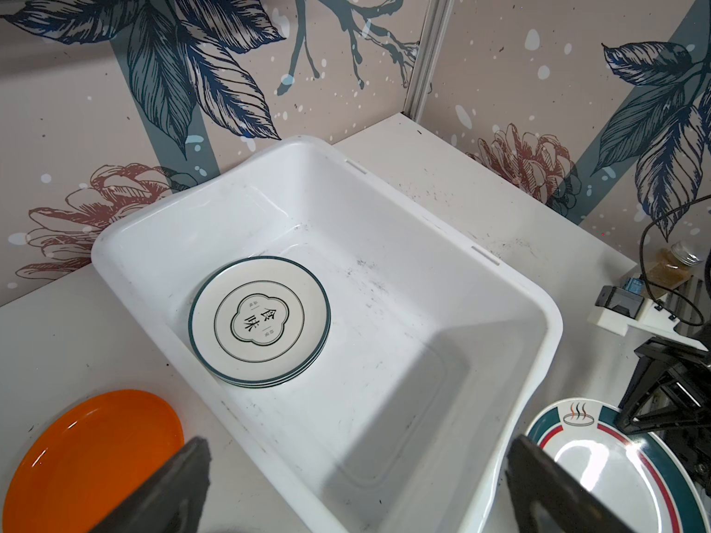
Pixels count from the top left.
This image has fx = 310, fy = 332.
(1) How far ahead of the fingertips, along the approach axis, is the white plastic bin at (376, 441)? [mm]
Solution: 192
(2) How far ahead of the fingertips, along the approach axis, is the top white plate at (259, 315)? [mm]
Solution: 306
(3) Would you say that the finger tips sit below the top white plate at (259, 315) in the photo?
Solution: yes
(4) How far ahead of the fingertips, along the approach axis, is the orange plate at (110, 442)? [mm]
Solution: 165
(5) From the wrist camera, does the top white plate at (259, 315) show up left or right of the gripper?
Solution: left
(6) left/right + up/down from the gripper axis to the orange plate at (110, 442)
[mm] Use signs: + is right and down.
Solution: (-263, 218)
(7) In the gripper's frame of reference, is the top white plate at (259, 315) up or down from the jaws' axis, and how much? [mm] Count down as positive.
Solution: 160
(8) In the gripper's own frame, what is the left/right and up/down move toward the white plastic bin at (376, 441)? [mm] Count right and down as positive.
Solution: (26, 255)
